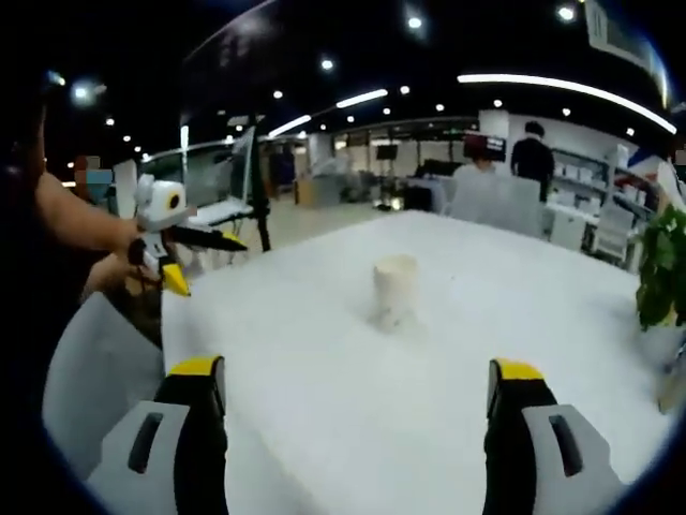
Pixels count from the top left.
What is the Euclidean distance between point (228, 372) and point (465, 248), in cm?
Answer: 70.6 centimeters
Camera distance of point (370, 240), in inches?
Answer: 29.9 inches
